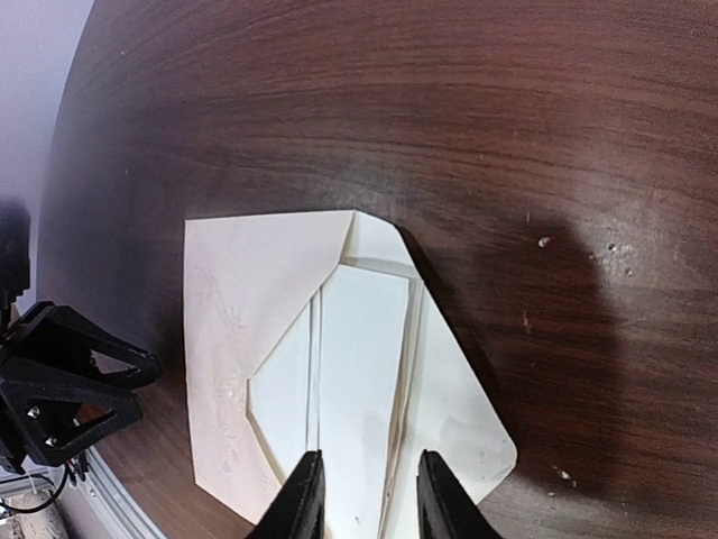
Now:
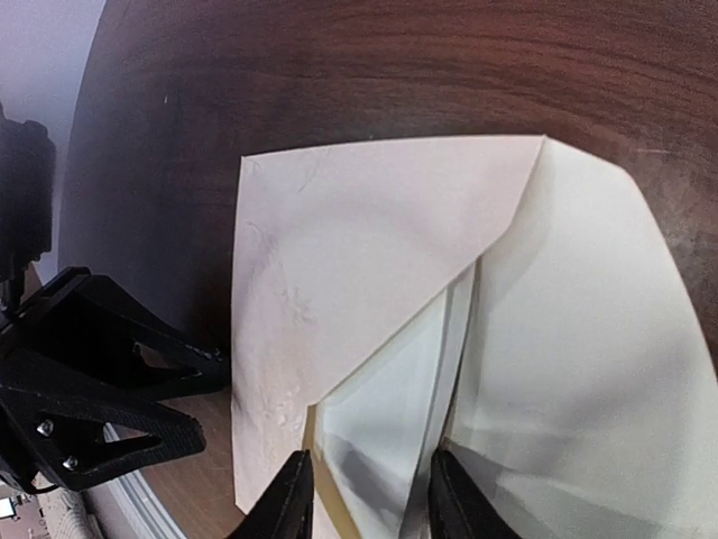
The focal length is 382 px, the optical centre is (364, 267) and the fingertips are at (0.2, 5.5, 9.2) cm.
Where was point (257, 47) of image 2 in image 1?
[187, 139]
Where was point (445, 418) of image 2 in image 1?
[317, 374]
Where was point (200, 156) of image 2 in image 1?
[153, 218]
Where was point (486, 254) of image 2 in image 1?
[327, 280]
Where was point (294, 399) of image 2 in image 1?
[237, 377]
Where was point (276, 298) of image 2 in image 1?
[219, 315]
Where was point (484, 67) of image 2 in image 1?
[308, 159]
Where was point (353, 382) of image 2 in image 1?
[269, 360]
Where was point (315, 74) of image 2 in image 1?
[222, 163]
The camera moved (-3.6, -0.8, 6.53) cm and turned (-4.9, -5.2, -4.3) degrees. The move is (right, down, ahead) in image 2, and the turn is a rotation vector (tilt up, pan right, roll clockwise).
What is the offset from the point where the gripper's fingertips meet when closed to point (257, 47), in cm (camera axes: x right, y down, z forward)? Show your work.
Same point in image 1: (187, 139)
Lens distortion: too large to triangulate
Estimated depth ≈ 13.8 cm
Right of the camera ≈ -4.5 cm
Down from the camera ≈ -9.2 cm
Offset = (right, down, depth) - fingertips = (-4.5, -9.2, 13.8) - (0.2, 5.5, 9.2) = (-4.7, -14.7, 4.6) cm
Would closing now pinch that exact spot? no
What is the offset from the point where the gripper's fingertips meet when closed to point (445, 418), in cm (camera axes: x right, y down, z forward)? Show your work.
Same point in image 1: (317, 374)
Lens distortion: too large to triangulate
Estimated depth ≈ 9.3 cm
Right of the camera ≈ 2.1 cm
Down from the camera ≈ 3.9 cm
Offset = (right, down, depth) - fingertips = (2.1, 3.9, 9.3) - (0.2, 5.5, 9.2) = (1.9, -1.6, 0.1) cm
Would closing now pinch that exact spot? maybe
